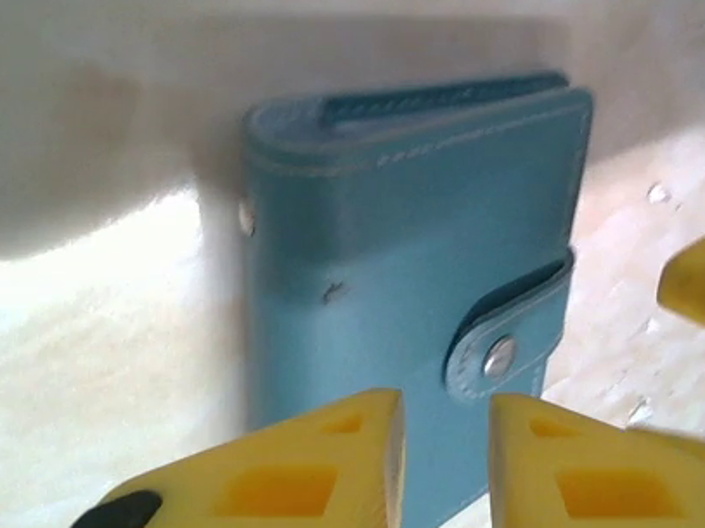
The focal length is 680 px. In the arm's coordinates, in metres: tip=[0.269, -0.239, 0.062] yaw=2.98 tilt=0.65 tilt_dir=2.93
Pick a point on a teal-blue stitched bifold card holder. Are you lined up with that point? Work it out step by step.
Teal-blue stitched bifold card holder: at (409, 257)
Where the gripper would land if lowered straight down: (352, 324)
Offset right in the picture ≈ 0.012 m
Offset up in the picture ≈ 0.008 m
Picture right, in the arm's axes = (cos(yaw), sin(yaw)) = (cos(2.98), sin(2.98)) = (-0.987, 0.161)
Picture up, in the arm's axes = (-sin(yaw), cos(yaw)) = (-0.161, -0.987)
Move = offset right · picture right + offset up · picture up = 0.012 · (-0.987, 0.161) + 0.008 · (-0.161, -0.987) = (-0.013, -0.006) m
New position = tip + move = (0.269, -0.239) + (-0.013, -0.006) = (0.256, -0.245) m
Distance to move = √((-0.013)² + (-0.006)²) = 0.014 m
Lined up (within 0.02 m)? 0.014 < 0.02, so yes
